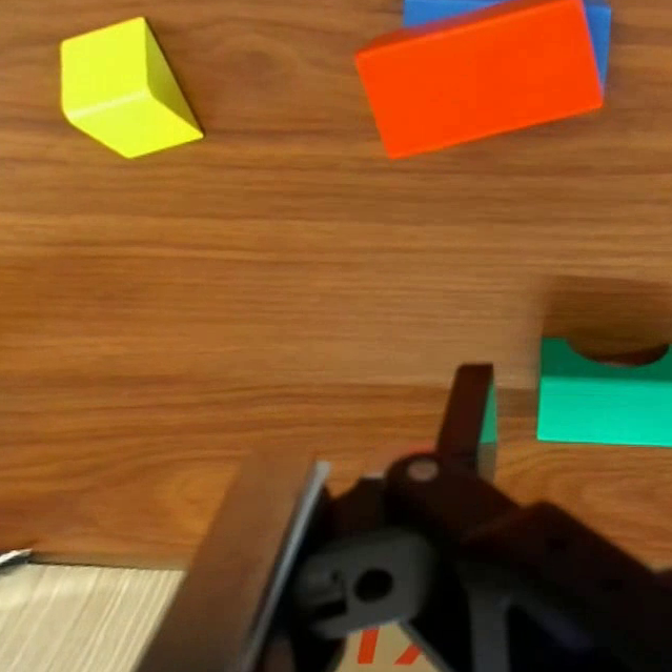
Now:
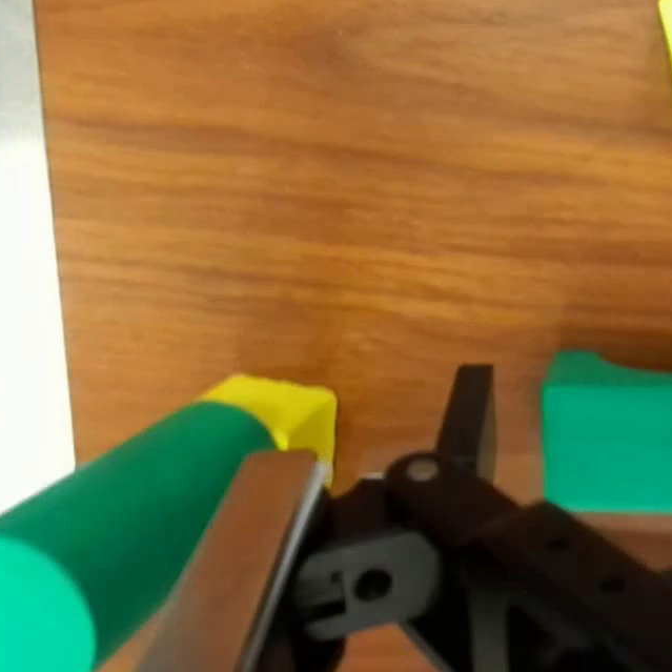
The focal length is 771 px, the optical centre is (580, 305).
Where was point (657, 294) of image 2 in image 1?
[129, 231]
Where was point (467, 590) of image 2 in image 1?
on the gripper
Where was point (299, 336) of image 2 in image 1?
out of view
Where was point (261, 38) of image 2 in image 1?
out of view
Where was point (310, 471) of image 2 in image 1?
on the gripper
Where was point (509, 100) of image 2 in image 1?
out of view
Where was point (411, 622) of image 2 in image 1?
on the gripper
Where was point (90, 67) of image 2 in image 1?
out of view
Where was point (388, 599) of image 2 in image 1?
on the gripper
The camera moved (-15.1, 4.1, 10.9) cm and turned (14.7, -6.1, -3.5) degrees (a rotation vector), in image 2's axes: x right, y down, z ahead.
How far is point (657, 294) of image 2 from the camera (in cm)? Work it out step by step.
In image 1: (129, 231)
Lens distortion: small
Without the rotation = (129, 231) rotated by (-14.7, 6.1, 3.5) degrees = (231, 405)
Parallax in x = 231 - 657 = -426 px
Pixels from centre = 231 - 580 = -349 px
Depth = (focal length * move right - pixels from centre * move ahead) / parallax = (771 * (-15.1) - (-349) * 10.9) / (-426) = (-11642.1 - (-3804.1)) / (-426) = -7838 / (-426) = 18.4 cm
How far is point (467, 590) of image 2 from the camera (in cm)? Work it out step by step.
In image 1: it moves with the camera, so can't triangulate
Depth by eye: about 9.8 cm
